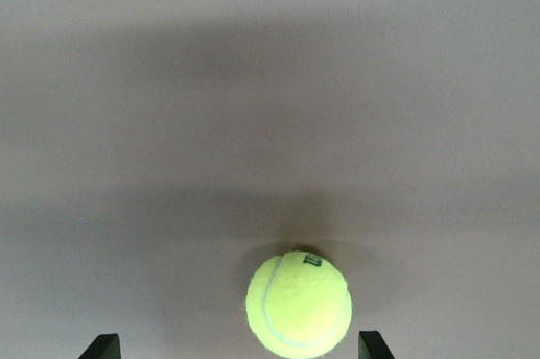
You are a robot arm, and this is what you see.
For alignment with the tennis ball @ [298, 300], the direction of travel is right.
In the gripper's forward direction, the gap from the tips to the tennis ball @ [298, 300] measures 2.9 inches.
